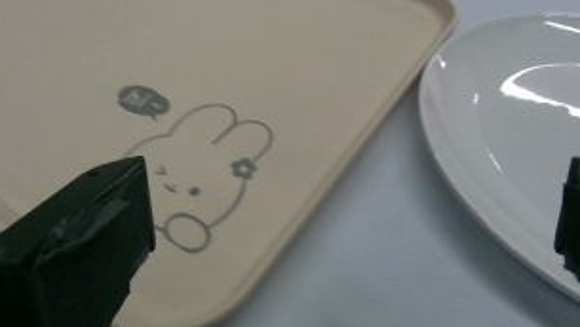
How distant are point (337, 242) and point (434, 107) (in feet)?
0.29

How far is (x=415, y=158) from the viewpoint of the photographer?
0.19m

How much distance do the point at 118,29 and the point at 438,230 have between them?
0.736 feet

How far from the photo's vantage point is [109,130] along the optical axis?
208 millimetres

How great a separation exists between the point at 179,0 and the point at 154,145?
0.434ft

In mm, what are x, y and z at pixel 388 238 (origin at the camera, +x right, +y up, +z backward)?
(41, -31, -168)

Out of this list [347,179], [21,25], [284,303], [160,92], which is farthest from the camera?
[21,25]

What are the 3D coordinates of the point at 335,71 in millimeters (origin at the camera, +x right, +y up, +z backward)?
(26, 52, -232)

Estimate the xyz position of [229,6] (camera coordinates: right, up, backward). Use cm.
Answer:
(-4.1, 10.6, -27.7)

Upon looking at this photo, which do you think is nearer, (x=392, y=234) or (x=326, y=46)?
(x=392, y=234)

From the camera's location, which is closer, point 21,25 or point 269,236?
point 269,236

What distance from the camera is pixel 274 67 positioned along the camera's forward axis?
9.24 inches

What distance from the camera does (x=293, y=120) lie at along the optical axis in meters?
0.21

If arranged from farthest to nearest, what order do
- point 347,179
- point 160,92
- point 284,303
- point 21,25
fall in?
point 21,25 → point 160,92 → point 347,179 → point 284,303

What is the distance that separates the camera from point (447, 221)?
0.17 metres

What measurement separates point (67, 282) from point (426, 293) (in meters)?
0.13

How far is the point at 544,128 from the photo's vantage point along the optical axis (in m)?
0.20

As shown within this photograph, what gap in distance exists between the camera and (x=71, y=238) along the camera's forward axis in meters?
0.07

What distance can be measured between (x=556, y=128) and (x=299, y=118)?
0.13 metres

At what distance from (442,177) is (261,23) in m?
0.15

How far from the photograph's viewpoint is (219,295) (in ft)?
0.50

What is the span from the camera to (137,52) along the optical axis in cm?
24.8
